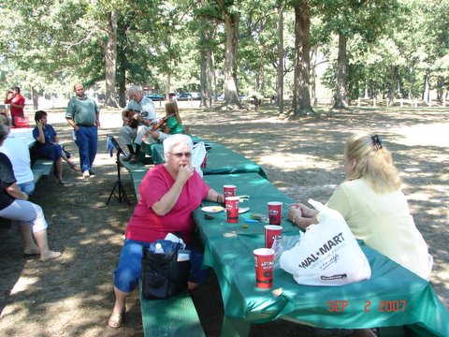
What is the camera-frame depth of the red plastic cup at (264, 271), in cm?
216.2
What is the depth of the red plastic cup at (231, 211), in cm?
327.1
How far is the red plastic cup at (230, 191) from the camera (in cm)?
374.0
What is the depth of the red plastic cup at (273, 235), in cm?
262.9
